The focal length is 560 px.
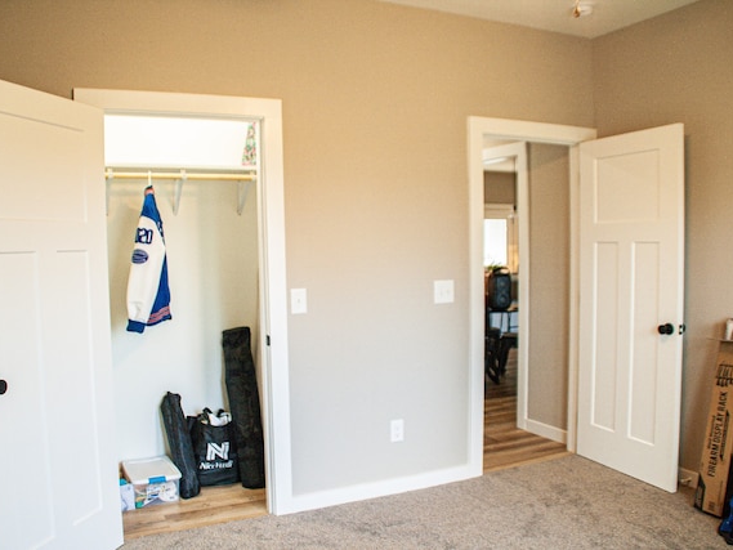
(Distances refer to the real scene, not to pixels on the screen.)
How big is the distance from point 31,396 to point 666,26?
3676 mm

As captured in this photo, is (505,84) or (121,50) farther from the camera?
(505,84)

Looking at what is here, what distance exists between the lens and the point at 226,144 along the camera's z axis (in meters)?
3.56

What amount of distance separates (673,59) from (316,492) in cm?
308

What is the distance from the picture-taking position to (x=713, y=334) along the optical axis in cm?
304

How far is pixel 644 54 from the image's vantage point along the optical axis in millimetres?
3289

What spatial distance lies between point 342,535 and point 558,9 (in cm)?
296

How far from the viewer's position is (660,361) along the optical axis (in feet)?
10.2

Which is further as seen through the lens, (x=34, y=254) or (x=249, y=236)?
(x=249, y=236)

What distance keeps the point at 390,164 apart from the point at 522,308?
174 cm

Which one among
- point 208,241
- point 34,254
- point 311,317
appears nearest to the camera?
point 34,254

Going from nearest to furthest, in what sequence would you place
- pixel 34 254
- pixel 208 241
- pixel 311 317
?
pixel 34 254, pixel 311 317, pixel 208 241

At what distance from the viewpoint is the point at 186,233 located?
345 cm

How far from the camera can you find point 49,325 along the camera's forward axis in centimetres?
220

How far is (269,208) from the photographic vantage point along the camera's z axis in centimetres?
271

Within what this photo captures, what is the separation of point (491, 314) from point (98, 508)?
439cm

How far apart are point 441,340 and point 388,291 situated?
0.44m

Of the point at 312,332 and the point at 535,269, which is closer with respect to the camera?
the point at 312,332

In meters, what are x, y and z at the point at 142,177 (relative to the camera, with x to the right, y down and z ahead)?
(-1.30, -0.57, 3.19)

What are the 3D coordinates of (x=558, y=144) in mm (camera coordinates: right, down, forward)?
(1259, -854, 3674)

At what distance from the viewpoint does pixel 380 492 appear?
3.03m

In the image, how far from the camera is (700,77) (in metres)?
3.04

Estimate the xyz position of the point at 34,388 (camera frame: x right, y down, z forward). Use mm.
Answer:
(-1293, 441, 2137)
